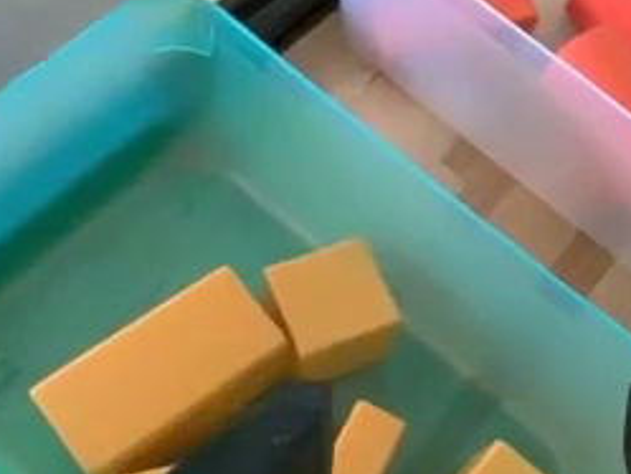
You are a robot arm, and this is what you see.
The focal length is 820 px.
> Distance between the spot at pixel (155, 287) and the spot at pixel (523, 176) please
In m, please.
0.129 metres
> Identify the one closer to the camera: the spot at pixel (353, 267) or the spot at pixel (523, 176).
the spot at pixel (353, 267)
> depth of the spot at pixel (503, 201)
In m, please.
0.283 metres
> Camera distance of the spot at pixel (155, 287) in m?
0.259 metres
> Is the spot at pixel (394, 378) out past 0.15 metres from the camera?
yes
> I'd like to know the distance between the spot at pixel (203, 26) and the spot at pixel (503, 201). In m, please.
0.117 metres
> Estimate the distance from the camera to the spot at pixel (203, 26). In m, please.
0.234 metres
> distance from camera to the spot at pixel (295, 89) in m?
0.225 metres
